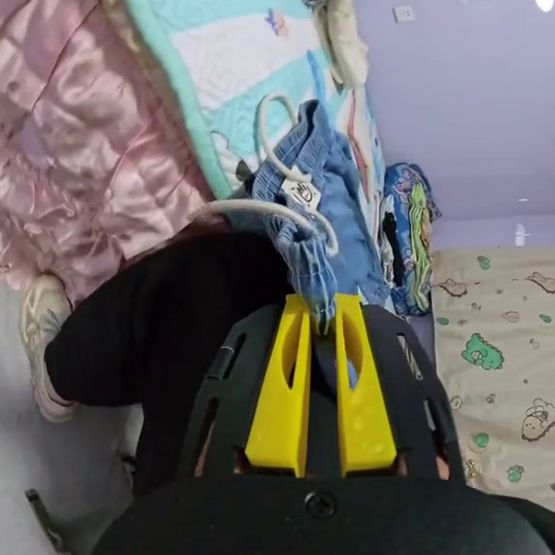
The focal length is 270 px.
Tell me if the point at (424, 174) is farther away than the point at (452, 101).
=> yes
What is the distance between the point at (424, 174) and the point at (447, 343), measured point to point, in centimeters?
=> 161 cm
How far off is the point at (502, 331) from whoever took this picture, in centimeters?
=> 152 cm
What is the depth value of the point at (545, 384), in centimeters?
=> 116 cm
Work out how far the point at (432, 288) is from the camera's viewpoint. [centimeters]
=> 204 cm
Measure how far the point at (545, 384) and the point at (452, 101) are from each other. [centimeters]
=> 230 cm
